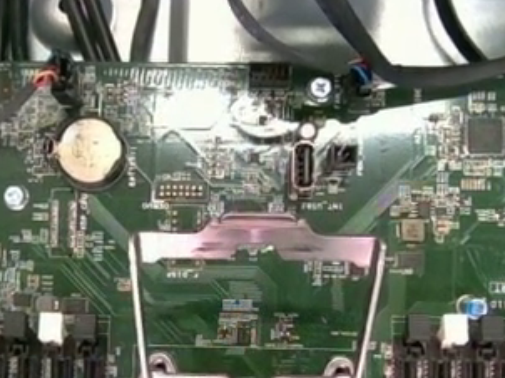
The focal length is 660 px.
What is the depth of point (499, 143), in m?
0.20
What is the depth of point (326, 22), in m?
0.22
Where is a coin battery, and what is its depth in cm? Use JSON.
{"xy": [87, 151], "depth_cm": 20.2}
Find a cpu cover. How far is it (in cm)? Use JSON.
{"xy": [260, 231], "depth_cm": 20.5}
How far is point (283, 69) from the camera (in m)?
0.20
